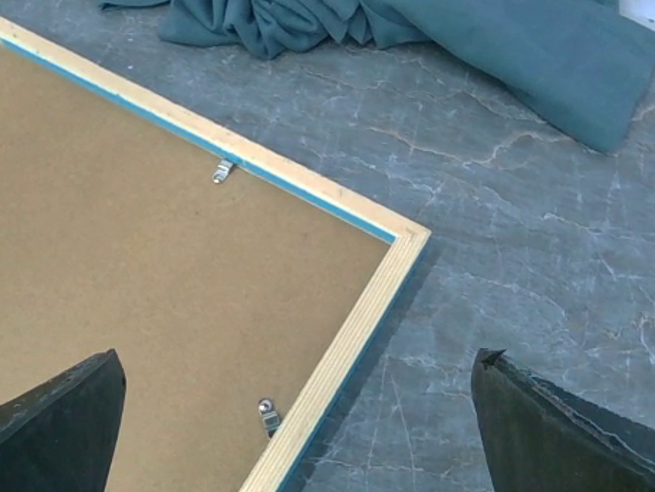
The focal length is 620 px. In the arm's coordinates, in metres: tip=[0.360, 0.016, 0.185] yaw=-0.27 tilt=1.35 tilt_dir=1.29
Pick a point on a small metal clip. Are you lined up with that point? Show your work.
Small metal clip: at (269, 415)
Going straight down, the gripper lands at: (290, 485)
Gap right in the image ≈ -0.010 m
Gap up in the image ≈ 0.033 m
Image right, in the arm's axes = (cos(yaw), sin(yaw)) = (cos(-0.27), sin(-0.27)) = (0.964, -0.267)
Image up, in the arm's axes = (-sin(yaw), cos(yaw)) = (0.267, 0.964)
Move = gap right × image right + gap up × image up = -0.010 × (0.964, -0.267) + 0.033 × (0.267, 0.964) = (-0.001, 0.034) m
New position = tip + move = (0.360, 0.016) + (-0.001, 0.034) = (0.359, 0.050) m
Length of the move = √((-0.001)² + 0.034²) = 0.034 m
Lined up (within 0.02 m)? 0.034 ≥ 0.02, so no
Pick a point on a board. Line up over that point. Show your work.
Board: at (12, 235)
Going straight down, the gripper lands at: (290, 485)
Gap right in the image ≈ -0.160 m
Gap up in the image ≈ 0.137 m
Image right, in the arm's axes = (cos(yaw), sin(yaw)) = (cos(-0.27), sin(-0.27)) = (0.964, -0.267)
Image up, in the arm's axes = (-sin(yaw), cos(yaw)) = (0.267, 0.964)
Move = gap right × image right + gap up × image up = -0.160 × (0.964, -0.267) + 0.137 × (0.267, 0.964) = (-0.118, 0.175) m
New position = tip + move = (0.360, 0.016) + (-0.118, 0.175) = (0.242, 0.191) m
Length of the move = √((-0.118)² + 0.175²) = 0.211 m
Lined up already (within 0.02 m)? 0.211 ≥ 0.02, so no
